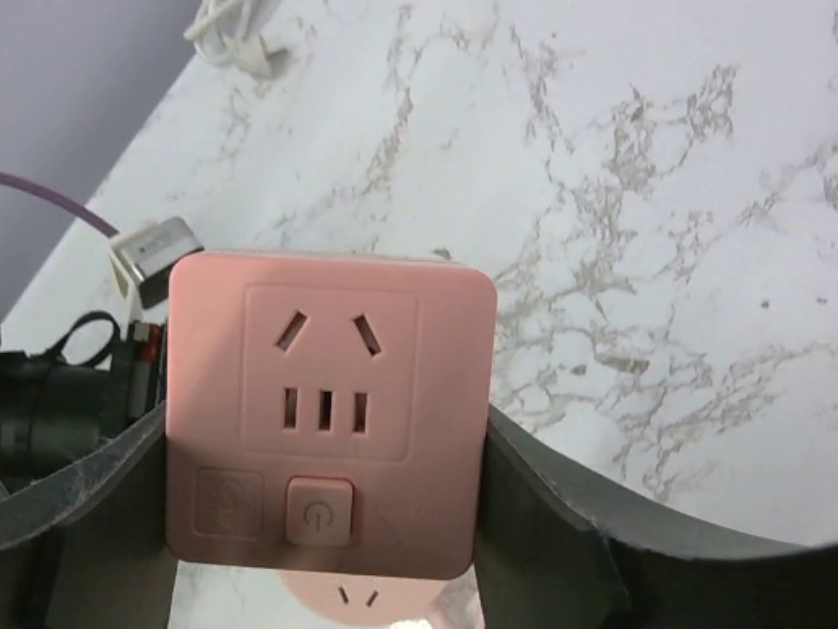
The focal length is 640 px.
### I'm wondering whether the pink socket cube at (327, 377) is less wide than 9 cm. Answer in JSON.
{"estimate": true}

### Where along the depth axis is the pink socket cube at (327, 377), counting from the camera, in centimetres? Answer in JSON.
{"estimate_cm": 11.4}

